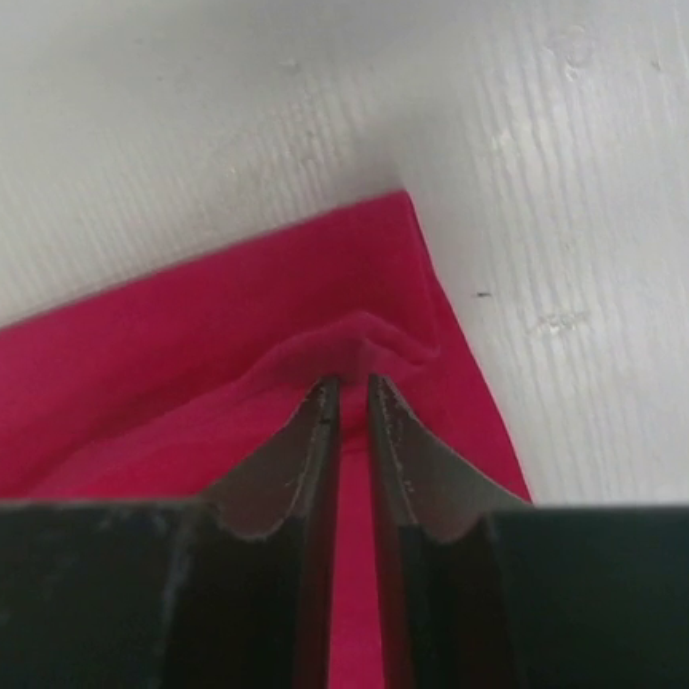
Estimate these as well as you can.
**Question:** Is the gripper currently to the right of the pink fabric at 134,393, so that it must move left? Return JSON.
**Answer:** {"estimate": true}

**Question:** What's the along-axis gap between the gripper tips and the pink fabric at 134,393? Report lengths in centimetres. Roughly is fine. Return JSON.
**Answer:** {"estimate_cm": 3}

